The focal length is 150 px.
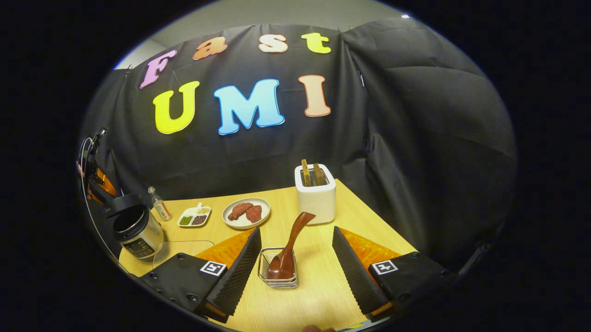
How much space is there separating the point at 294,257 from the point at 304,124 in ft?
2.404

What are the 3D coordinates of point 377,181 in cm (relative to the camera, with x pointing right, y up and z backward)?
(49.9, -8.6, -81.4)

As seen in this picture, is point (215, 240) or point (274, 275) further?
point (215, 240)

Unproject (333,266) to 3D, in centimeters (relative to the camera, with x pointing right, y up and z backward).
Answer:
(9.1, -27.2, -28.5)

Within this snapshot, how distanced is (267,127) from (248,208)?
0.467m

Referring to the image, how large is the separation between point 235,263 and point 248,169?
0.738m

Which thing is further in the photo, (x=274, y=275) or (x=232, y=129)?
(x=232, y=129)

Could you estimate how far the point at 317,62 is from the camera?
70.7cm

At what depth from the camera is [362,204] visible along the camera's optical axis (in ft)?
1.721

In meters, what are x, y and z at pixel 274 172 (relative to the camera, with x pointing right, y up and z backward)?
(-0.124, -0.020, -0.816)

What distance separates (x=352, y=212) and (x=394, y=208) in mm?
437

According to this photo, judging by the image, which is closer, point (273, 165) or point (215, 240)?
point (215, 240)

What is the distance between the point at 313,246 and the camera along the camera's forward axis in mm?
368

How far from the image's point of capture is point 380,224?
395 millimetres

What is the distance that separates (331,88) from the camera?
2.552ft

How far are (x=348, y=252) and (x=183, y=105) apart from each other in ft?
3.031

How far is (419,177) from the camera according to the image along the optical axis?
1.909ft

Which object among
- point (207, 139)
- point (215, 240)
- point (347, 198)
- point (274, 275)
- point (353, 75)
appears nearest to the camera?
point (274, 275)

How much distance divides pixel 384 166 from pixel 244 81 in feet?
3.181

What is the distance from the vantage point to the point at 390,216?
0.737 meters

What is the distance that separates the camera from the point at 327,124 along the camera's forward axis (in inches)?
32.70

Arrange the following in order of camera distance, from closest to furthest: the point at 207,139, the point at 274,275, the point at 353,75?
the point at 274,275 < the point at 207,139 < the point at 353,75

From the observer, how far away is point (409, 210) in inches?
25.29
